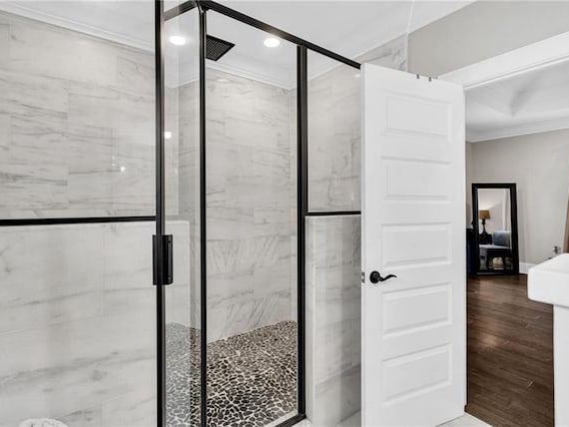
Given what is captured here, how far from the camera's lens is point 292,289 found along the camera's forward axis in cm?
287

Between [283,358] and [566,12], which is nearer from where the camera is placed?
[566,12]

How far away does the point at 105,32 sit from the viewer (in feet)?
3.18

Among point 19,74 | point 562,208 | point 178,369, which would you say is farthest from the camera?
point 562,208

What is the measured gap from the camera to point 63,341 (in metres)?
1.23

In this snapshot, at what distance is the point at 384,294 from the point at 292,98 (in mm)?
1593

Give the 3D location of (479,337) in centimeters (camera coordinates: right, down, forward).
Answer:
(182, 116, 320)

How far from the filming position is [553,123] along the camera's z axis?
5399 mm

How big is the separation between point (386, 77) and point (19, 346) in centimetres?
195

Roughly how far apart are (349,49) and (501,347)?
2.84 m

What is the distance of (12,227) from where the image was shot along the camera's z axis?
3.06 feet

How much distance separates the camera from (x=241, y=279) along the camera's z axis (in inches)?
113

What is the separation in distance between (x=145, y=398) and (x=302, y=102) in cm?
170

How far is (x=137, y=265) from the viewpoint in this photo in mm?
1413

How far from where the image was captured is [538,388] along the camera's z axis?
7.58ft

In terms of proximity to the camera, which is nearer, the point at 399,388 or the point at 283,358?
the point at 399,388

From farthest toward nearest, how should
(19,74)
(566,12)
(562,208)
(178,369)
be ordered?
1. (562,208)
2. (566,12)
3. (178,369)
4. (19,74)

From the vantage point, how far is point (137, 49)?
3.42 ft

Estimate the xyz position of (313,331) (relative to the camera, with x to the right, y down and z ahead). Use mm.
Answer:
(155, 649, 1838)

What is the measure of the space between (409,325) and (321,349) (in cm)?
49

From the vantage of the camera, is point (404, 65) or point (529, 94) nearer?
point (404, 65)

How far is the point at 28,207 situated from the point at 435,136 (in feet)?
6.17

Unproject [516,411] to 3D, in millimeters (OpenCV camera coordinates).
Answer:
(1395, 1194, 2064)
